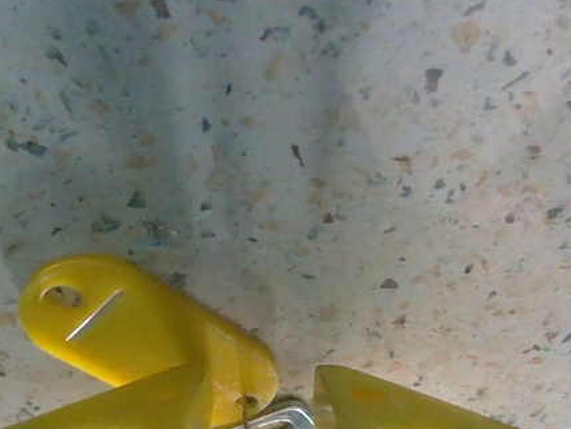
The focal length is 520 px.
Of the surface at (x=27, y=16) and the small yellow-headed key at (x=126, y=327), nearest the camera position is the surface at (x=27, y=16).
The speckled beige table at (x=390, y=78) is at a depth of 0.070 m.
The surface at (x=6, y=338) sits 0.084 m from the camera.
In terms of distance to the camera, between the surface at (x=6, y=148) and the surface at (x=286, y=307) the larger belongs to the surface at (x=286, y=307).
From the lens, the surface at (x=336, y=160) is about 0.076 m away.
